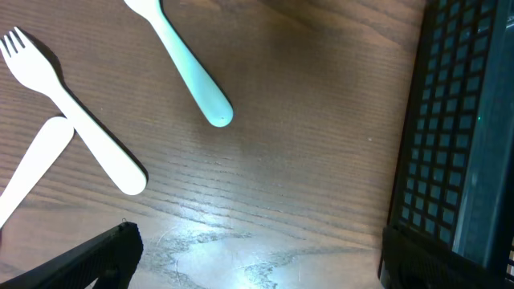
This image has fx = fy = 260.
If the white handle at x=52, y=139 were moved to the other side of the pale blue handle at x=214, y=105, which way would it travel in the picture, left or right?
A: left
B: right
B

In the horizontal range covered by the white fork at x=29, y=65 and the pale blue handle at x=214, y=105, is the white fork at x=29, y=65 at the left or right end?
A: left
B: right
A

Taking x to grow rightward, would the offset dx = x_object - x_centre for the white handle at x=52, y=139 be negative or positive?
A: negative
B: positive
A

